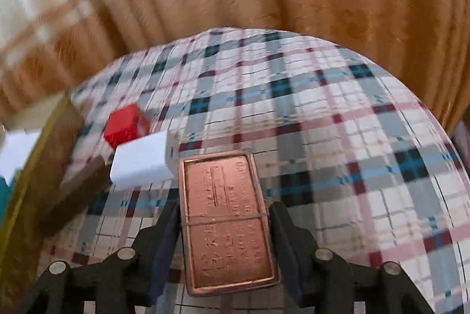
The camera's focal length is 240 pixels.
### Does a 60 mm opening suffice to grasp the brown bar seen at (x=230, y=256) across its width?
yes

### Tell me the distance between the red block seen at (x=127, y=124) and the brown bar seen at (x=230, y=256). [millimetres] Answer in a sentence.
The estimated distance from the brown bar seen at (x=230, y=256) to the red block seen at (x=127, y=124) is 150 mm.

